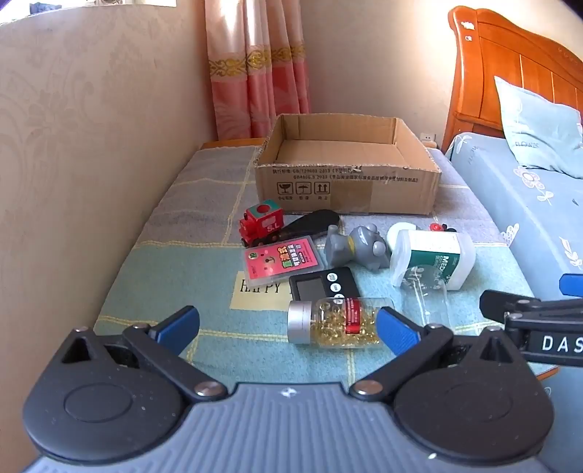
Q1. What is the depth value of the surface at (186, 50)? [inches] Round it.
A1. About 18 in.

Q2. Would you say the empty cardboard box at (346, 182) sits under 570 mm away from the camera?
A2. yep

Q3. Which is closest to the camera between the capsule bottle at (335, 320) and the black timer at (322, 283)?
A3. The closer one is the capsule bottle.

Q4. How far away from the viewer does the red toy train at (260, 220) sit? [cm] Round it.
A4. Maybe 31 cm.

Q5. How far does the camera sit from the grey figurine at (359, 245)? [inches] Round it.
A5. The grey figurine at (359, 245) sits about 11 in away.

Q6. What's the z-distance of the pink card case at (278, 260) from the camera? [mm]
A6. I'd estimate 312 mm.

